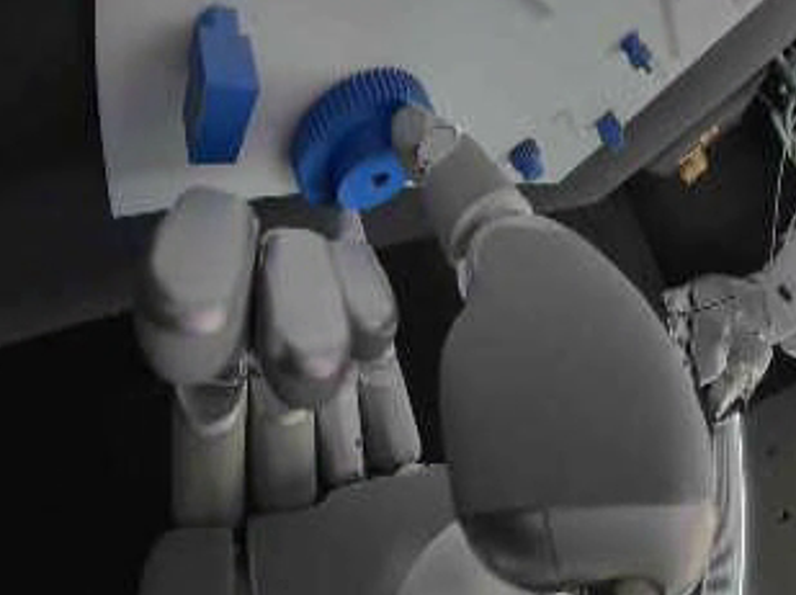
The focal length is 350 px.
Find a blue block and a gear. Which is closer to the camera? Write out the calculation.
Blue block: at (217, 78), depth ≈ 6.0 cm
Gear: at (361, 140), depth ≈ 11.8 cm
Comparison: 6.0 < 11.8
Answer: blue block
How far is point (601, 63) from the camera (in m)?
0.181
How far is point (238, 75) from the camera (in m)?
0.063
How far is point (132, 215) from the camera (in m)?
0.109
